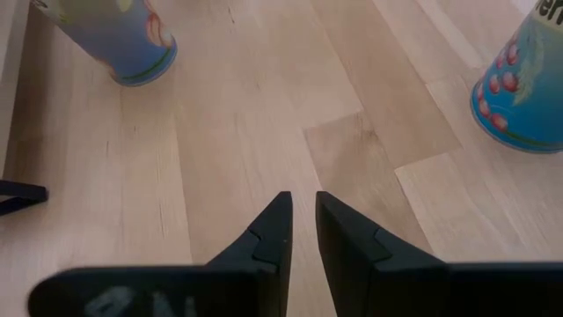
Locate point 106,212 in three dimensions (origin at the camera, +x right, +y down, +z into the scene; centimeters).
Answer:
(-12.6, 3.9, 20.4)

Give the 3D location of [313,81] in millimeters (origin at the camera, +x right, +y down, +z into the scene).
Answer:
(25, -60, 223)

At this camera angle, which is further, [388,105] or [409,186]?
[388,105]

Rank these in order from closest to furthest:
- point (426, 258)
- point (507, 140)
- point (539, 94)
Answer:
point (426, 258) → point (539, 94) → point (507, 140)

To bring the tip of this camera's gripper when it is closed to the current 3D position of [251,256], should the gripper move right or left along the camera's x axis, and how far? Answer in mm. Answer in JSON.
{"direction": "left", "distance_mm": 17}

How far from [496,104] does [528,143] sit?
0.097 ft

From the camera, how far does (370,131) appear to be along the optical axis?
19.8 centimetres

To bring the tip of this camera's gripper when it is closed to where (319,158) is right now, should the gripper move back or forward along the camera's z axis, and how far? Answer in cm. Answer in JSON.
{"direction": "forward", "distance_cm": 8.6}

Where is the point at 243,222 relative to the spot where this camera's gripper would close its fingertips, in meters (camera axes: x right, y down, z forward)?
(-0.036, 0.023, 0.077)

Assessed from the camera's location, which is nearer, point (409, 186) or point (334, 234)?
point (334, 234)

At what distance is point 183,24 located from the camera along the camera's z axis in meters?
0.276

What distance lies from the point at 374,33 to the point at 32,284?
311mm

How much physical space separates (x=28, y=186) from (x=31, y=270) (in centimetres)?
5.9

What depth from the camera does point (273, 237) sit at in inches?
2.69

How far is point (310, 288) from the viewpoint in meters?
0.163

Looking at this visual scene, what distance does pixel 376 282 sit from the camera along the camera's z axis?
5.6 centimetres

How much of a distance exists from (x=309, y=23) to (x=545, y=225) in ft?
0.719

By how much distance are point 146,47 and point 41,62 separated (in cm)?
14.7

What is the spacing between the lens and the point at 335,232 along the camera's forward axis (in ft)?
0.262

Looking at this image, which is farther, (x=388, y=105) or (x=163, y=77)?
(x=163, y=77)

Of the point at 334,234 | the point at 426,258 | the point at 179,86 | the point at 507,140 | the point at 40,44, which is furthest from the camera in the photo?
the point at 40,44

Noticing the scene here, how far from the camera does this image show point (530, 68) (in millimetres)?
142

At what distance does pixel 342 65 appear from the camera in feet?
0.738

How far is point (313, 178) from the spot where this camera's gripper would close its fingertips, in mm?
82

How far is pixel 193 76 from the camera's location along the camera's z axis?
24.6 cm

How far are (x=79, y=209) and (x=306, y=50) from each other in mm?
215

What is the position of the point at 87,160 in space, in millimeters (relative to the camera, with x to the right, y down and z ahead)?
(-155, 2, 226)
